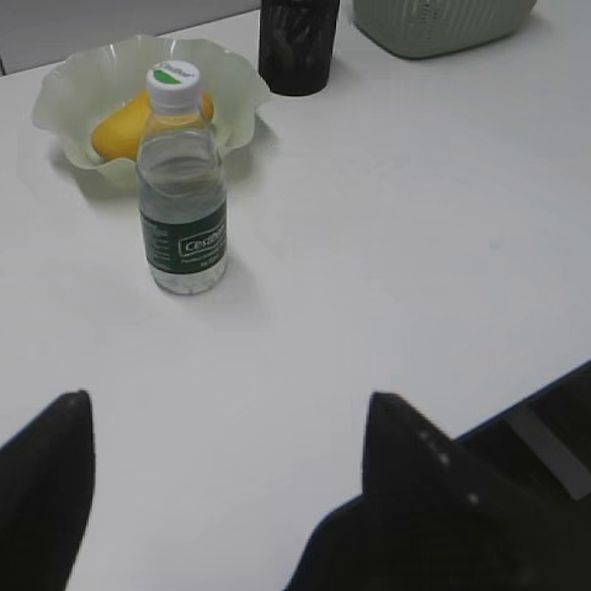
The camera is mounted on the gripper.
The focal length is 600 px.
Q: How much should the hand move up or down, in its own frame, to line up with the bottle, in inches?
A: up 0.2 in
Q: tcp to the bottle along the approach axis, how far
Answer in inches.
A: 10.7 in
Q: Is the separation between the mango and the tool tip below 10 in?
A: nope
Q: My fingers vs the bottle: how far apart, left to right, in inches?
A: left 1.0 in
